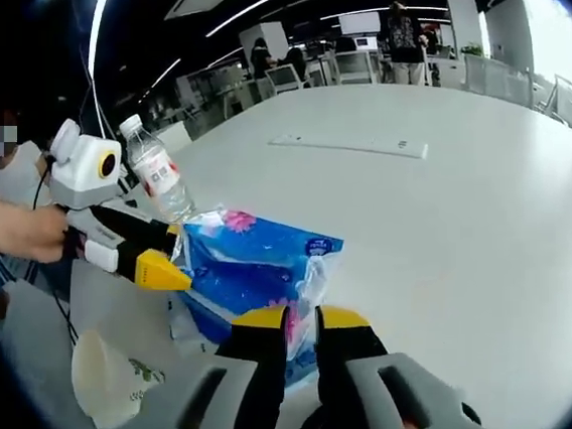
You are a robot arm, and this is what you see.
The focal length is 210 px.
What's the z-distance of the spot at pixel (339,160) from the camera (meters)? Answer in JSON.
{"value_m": 0.295}
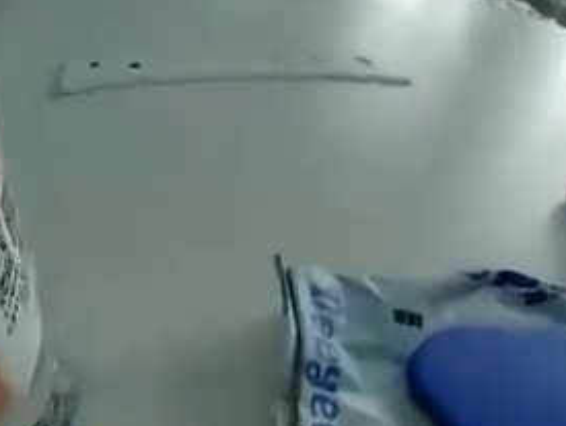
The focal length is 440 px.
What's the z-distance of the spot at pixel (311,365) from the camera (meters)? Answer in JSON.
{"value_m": 0.130}
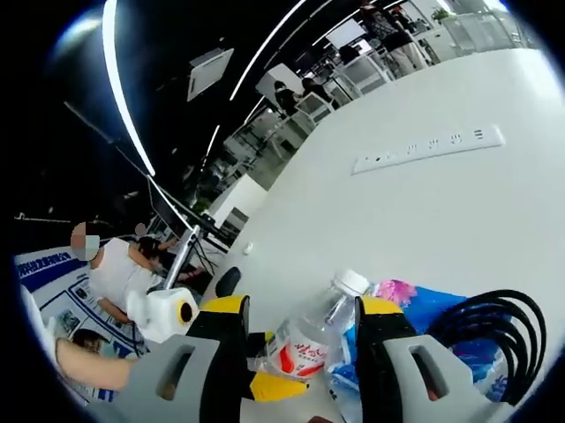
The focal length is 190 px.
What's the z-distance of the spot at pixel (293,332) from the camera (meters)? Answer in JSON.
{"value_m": 0.139}
